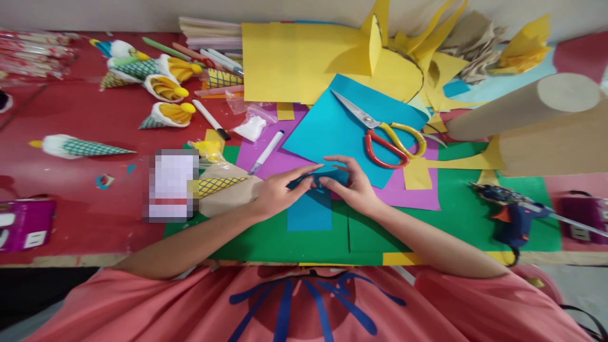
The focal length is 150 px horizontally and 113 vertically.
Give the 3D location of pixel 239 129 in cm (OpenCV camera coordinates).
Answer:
(-12.0, -10.0, 26.5)

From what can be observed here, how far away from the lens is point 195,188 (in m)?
0.248

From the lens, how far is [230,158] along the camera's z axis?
281 millimetres

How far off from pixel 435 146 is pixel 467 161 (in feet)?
0.225

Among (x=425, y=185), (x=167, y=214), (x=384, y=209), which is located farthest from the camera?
(x=425, y=185)

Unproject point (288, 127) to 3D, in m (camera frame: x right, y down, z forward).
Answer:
(-0.036, -0.115, 0.289)

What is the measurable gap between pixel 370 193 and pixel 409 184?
0.116m

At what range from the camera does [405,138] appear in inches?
11.35

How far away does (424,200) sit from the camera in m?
0.267

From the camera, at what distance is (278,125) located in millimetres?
290

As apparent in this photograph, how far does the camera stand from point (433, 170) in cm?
28.2

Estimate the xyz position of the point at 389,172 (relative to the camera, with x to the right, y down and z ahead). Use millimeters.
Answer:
(154, 0, 279)

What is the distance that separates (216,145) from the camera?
0.265m

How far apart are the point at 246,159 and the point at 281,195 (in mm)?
131

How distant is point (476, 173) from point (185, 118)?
0.560 m

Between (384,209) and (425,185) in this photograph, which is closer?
(384,209)

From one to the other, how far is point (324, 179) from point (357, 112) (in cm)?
18.9

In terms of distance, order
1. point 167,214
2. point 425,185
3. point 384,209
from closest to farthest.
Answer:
1. point 384,209
2. point 167,214
3. point 425,185

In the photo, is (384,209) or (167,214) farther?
(167,214)

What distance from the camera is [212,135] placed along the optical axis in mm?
284

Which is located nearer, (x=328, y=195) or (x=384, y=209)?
(x=384, y=209)

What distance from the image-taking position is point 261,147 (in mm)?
283

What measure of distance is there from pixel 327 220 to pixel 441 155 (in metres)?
0.273
